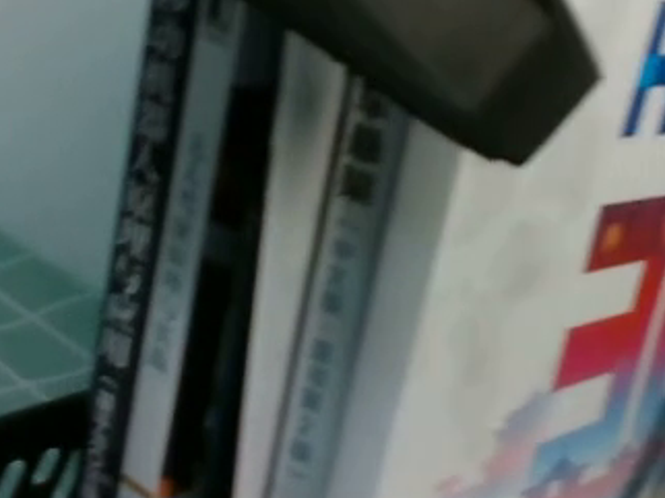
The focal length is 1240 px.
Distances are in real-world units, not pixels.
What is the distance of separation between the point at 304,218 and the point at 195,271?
41mm

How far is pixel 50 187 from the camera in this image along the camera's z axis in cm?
65.0

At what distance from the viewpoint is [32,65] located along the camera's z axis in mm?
643

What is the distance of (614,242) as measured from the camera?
0.291 metres

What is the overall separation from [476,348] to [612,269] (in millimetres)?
49

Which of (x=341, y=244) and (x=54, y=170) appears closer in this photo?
(x=341, y=244)

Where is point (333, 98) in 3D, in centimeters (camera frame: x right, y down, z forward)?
(0.0, -2.9, 24.2)

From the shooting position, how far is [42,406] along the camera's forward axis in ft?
1.178

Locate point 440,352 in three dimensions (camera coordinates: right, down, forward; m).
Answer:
(0.022, 0.021, 0.255)

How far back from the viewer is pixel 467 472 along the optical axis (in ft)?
0.934

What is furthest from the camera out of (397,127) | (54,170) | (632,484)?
(54,170)

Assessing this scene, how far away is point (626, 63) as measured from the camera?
0.854 feet

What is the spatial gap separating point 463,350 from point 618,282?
0.059m

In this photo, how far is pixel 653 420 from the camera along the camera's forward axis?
0.352m

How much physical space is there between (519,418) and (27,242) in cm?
43.0

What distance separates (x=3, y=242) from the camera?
2.166 feet

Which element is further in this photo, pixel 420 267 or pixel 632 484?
pixel 632 484
